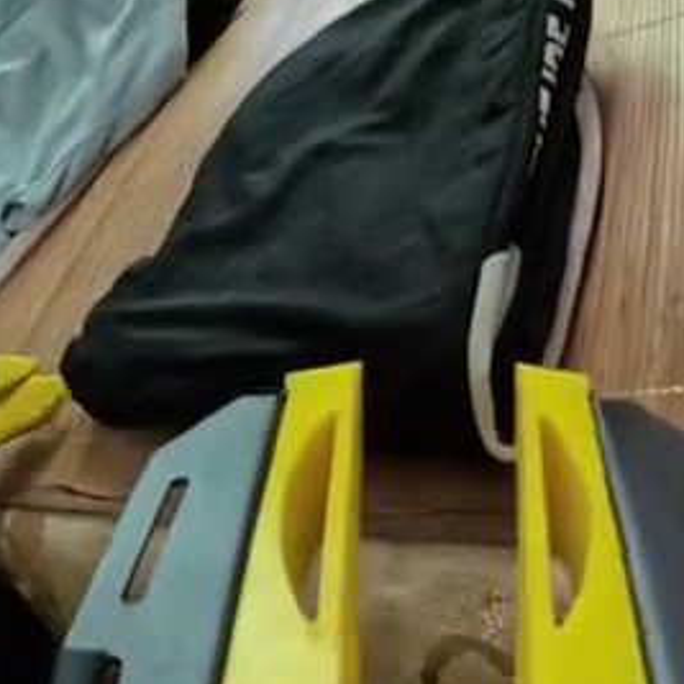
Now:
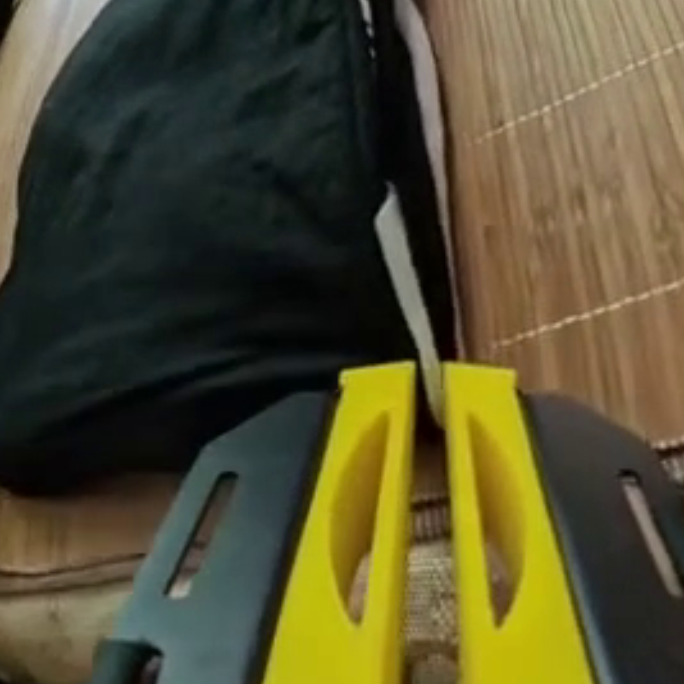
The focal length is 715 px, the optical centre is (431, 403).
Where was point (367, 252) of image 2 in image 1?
moved
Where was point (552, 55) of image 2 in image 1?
out of view
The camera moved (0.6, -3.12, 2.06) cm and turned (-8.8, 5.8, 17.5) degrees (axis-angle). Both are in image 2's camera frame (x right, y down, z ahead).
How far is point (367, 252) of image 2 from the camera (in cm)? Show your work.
In image 1: it moved, so can't triangulate
Depth by eye ≈ 19.7 cm
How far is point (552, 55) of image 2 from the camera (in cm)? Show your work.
In image 1: out of view, so can't triangulate
Depth by eye ≈ 20.7 cm
